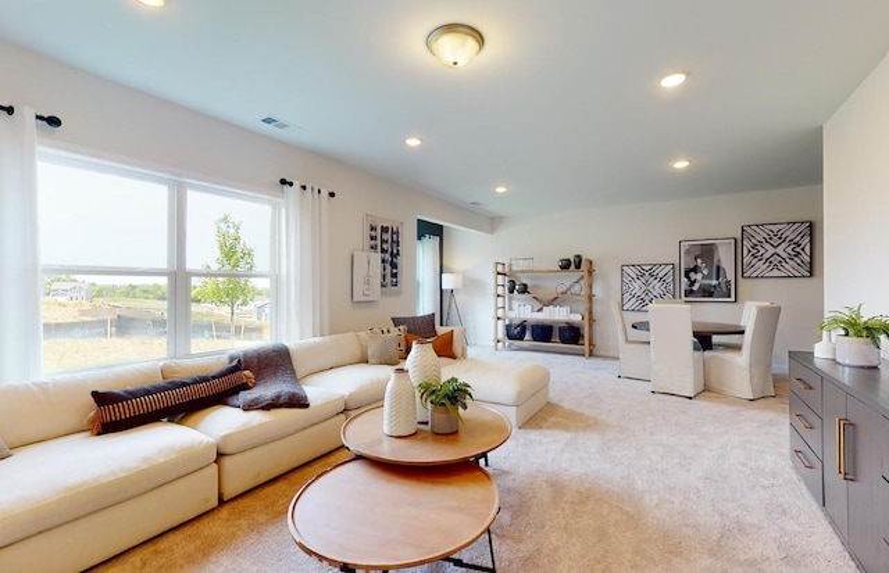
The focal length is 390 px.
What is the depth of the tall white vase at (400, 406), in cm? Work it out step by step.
Endpoints: (400, 367), (400, 437)
Actual size ≈ 35.6 cm
Size in pixels = 437 − 367 = 70 px
Distance from the camera = focal length × actual size ÷ size in pixels = 390 × 35.6 ÷ 70 = 198.3 cm
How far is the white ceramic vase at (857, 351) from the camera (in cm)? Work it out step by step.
Endpoints: (834, 349), (880, 354)
Actual size ≈ 23.9 cm
Size in pixels = √((880 − 834)² + (354 − 349)²) = 46 px
Distance from the camera = focal length × actual size ÷ size in pixels = 390 × 23.9 ÷ 46 = 202.6 cm
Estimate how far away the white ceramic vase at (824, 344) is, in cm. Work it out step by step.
Endpoints: (824, 331), (824, 359)
Actual size ≈ 16.1 cm
Size in pixels = 359 − 331 = 28 px
Distance from the camera = focal length × actual size ÷ size in pixels = 390 × 16.1 ÷ 28 = 224.3 cm
